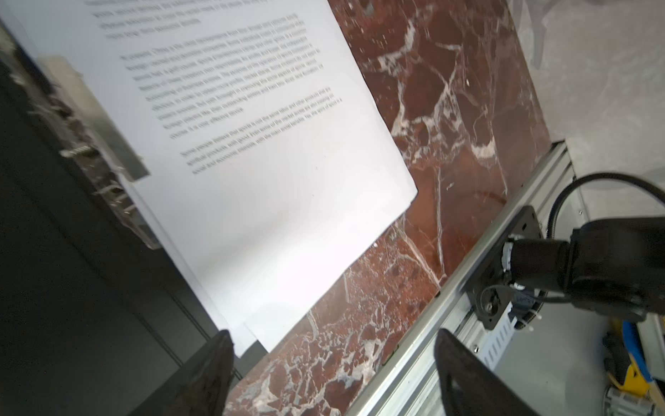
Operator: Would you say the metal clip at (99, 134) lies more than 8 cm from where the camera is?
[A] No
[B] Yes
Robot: [B] Yes
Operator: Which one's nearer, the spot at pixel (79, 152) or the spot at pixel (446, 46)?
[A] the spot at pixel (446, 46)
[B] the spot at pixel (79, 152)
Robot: [B] the spot at pixel (79, 152)
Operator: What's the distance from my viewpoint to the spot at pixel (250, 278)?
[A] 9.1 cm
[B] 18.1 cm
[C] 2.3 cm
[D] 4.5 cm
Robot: [B] 18.1 cm
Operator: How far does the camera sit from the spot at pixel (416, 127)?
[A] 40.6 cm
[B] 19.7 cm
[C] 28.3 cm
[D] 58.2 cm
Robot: [C] 28.3 cm
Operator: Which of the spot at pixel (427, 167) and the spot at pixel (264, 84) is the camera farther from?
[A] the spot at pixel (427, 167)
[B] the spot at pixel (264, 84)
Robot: [A] the spot at pixel (427, 167)
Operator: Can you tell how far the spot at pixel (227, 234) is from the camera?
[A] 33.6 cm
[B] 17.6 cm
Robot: [B] 17.6 cm
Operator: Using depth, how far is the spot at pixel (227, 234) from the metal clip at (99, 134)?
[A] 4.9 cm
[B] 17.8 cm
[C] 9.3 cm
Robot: [C] 9.3 cm
